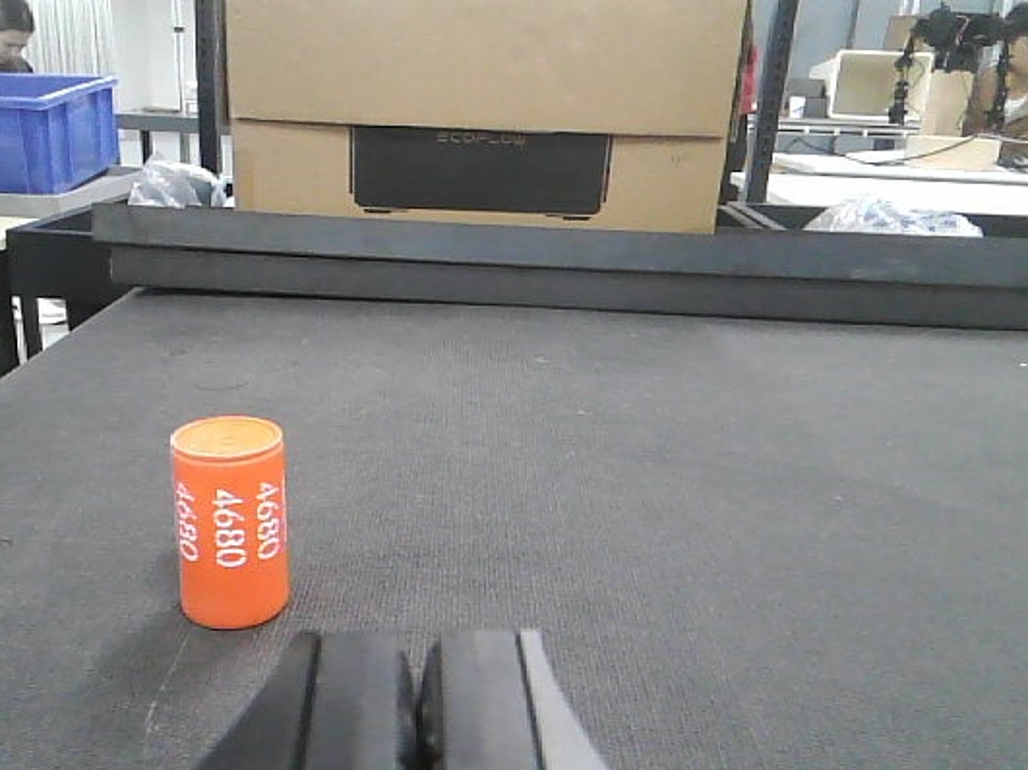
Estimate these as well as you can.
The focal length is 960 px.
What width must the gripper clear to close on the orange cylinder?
4.4 cm
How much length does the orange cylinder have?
9.0 cm
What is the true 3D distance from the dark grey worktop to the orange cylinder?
29.4 cm
